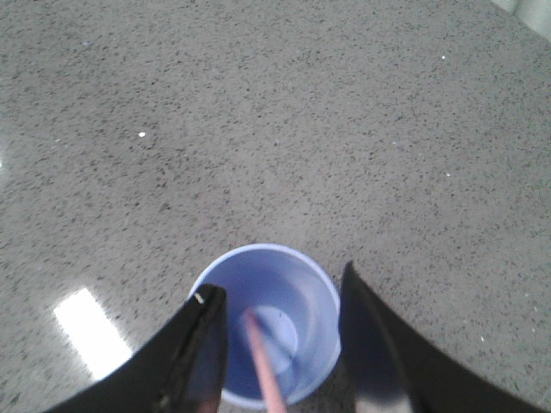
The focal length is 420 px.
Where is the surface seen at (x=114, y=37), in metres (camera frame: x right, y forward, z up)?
(-0.154, 0.416, 0.155)

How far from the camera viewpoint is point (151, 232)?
1.095ft

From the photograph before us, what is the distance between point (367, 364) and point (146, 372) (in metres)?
0.044

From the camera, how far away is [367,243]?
337 millimetres

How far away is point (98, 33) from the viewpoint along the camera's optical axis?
1.368 ft

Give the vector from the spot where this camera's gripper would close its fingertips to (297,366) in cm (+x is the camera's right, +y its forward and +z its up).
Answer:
(1.3, 15.8, -7.8)

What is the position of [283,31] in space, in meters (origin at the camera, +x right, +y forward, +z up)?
(0.011, 0.428, 0.166)

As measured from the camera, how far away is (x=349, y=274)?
11.7cm

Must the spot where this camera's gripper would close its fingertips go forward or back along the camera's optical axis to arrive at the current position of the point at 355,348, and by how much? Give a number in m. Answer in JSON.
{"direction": "back", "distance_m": 0.019}

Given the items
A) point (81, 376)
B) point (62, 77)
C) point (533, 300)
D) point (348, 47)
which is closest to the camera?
point (81, 376)

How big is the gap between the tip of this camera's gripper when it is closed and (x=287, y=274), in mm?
128

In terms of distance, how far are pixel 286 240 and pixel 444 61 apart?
9.65 inches

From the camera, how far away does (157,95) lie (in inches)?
15.32

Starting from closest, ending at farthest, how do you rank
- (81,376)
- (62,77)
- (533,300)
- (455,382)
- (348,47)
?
1. (455,382)
2. (81,376)
3. (533,300)
4. (62,77)
5. (348,47)

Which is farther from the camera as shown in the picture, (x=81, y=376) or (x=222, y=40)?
(x=222, y=40)

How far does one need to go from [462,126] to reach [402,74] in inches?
2.96

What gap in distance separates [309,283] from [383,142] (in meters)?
0.189

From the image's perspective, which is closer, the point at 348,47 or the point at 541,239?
the point at 541,239

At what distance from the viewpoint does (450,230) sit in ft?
1.132

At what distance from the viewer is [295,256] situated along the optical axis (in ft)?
0.726

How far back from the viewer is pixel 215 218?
34.1cm

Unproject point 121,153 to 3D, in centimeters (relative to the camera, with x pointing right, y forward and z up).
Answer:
(-12.8, 36.2, 3.7)

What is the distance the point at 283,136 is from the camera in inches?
14.81

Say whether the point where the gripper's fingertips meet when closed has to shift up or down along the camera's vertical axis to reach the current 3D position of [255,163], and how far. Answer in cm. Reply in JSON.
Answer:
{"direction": "up", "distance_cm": 6.1}

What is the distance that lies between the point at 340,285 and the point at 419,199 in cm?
10.2

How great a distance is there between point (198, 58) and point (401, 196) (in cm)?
22.9

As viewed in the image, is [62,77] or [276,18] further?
[276,18]
